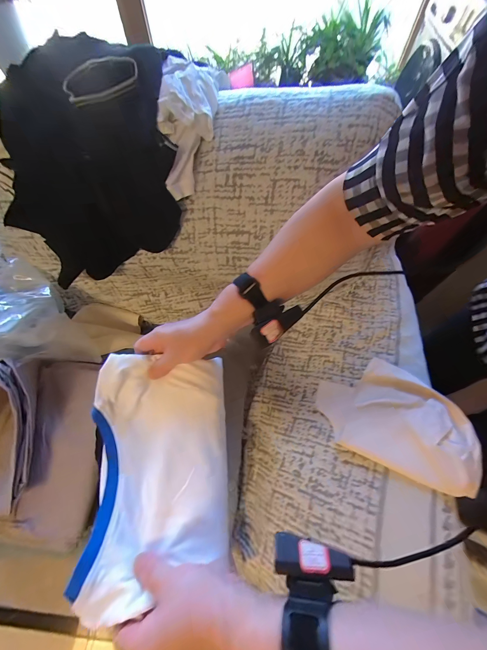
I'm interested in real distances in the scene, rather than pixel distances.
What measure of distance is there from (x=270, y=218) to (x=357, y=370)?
1.208 feet

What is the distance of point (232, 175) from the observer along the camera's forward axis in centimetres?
47.9

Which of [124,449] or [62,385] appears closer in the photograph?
[124,449]

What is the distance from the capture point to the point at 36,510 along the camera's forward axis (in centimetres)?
41.8

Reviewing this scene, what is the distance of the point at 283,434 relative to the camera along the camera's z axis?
21.41 inches

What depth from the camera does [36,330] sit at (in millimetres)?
529

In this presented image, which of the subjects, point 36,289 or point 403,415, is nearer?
point 403,415

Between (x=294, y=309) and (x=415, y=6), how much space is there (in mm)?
2715

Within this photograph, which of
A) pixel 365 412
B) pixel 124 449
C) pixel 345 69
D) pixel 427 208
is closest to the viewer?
pixel 427 208

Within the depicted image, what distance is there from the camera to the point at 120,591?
0.249m

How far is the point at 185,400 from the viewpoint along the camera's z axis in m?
0.347

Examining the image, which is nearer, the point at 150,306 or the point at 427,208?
the point at 427,208

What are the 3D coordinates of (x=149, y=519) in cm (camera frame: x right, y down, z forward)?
(-10.5, 21.8, 28.7)

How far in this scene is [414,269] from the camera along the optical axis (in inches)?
31.18

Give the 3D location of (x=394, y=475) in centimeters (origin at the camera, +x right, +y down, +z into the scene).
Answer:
(27.3, 27.3, 46.4)

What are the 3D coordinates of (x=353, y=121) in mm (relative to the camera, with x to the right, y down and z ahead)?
(201, -372, 468)

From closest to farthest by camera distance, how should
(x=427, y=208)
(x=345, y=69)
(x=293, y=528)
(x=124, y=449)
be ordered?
(x=427, y=208)
(x=124, y=449)
(x=293, y=528)
(x=345, y=69)

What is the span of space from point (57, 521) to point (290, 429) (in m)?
0.431

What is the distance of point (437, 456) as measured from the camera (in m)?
0.444

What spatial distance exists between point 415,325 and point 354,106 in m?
0.465

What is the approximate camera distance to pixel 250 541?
52.5 centimetres

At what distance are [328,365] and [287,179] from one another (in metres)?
0.391

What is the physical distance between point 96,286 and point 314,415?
590mm
